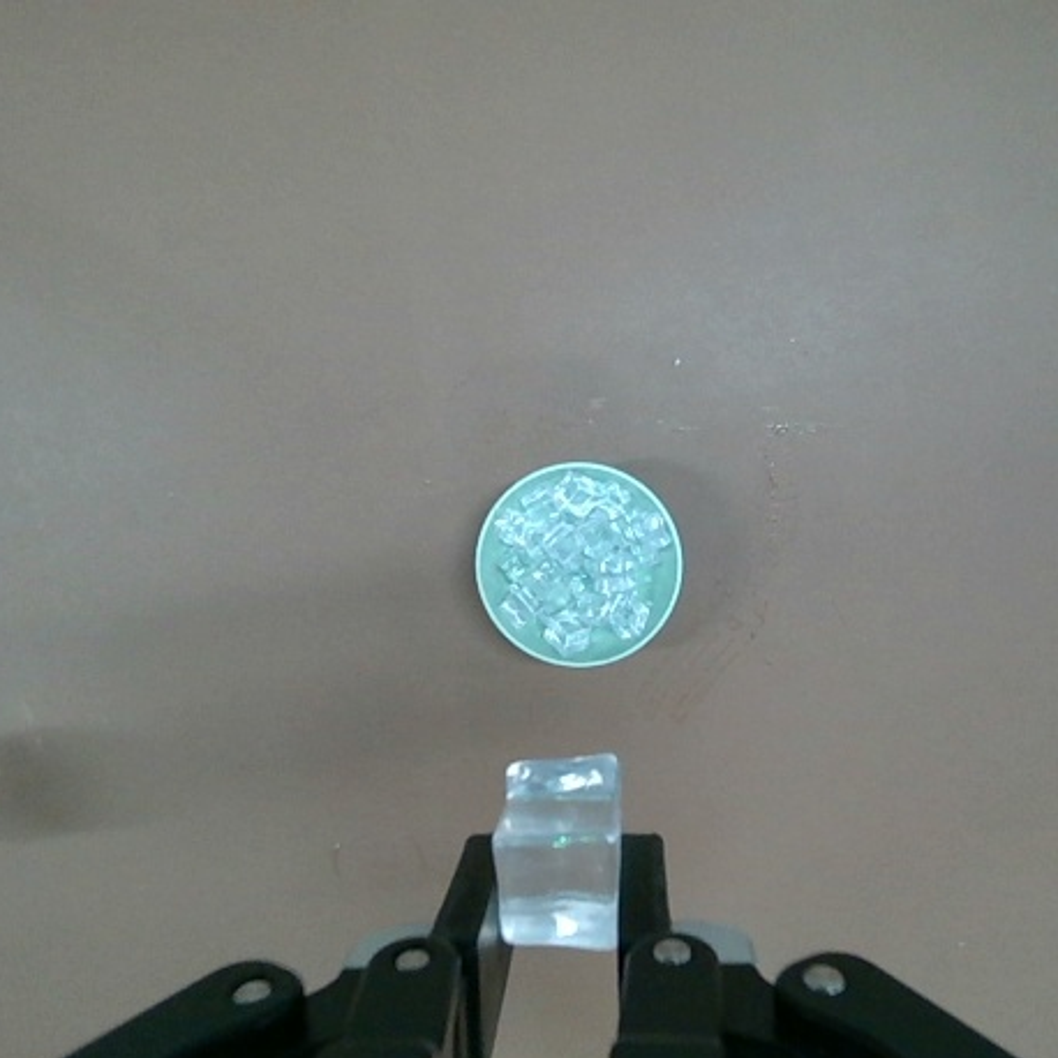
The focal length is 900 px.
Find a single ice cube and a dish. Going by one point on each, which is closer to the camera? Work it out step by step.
Single ice cube: pixel (562, 842), depth ≈ 14.6 cm
Dish: pixel (580, 569), depth ≈ 59.3 cm
Comparison: 14.6 < 59.3
Closer to the camera: single ice cube
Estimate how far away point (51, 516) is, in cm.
63.1
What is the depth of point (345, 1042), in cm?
9.6
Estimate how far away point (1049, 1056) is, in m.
0.688
